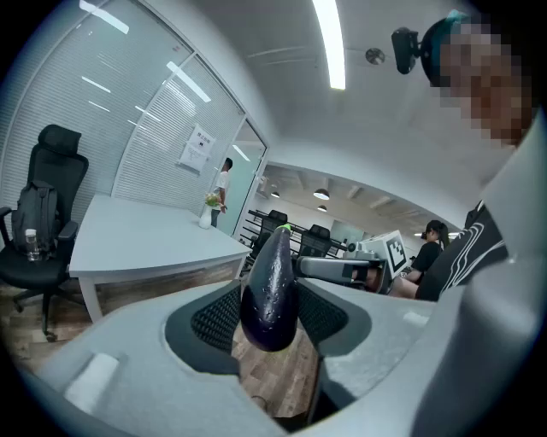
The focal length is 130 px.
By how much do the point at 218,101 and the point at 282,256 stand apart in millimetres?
1985

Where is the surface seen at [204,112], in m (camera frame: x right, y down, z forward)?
(-0.796, -1.230, 1.153)

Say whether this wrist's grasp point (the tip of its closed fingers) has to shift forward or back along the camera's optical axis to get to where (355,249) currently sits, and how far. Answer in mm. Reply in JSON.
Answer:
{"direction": "forward", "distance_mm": 114}

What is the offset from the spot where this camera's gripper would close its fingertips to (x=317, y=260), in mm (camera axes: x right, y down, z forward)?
(56, 10, 66)

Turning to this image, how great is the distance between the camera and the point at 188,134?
1.120 metres

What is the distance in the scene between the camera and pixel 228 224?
244.0 centimetres

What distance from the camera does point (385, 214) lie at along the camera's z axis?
5.081 metres

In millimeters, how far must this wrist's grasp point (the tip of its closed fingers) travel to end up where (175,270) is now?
586

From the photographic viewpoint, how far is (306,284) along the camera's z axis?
88 mm

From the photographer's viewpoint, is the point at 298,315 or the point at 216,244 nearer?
the point at 298,315

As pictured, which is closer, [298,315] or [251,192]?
[298,315]

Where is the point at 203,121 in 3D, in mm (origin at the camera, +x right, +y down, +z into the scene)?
(-812, -1128, 1203)

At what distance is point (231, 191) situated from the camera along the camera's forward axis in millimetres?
2200

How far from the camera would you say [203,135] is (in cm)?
127.7

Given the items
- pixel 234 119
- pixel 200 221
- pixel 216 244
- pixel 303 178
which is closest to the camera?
pixel 216 244

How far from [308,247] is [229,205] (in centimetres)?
157.8

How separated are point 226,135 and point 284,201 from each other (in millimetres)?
4826

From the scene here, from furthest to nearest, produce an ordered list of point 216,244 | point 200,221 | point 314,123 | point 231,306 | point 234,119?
point 314,123 > point 234,119 > point 200,221 > point 216,244 > point 231,306

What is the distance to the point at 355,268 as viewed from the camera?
0.174 metres

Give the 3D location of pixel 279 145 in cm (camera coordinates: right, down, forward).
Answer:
(15.8, -163.6, 271.0)

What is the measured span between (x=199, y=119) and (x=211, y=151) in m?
0.421

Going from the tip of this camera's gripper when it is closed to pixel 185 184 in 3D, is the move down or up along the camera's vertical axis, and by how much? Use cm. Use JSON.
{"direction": "up", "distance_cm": 43.6}

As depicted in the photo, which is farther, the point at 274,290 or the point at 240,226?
the point at 240,226

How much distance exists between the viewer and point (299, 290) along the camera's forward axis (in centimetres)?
9.4

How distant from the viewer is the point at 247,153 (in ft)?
7.285

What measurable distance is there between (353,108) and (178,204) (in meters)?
3.849

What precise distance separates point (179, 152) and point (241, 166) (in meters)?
1.186
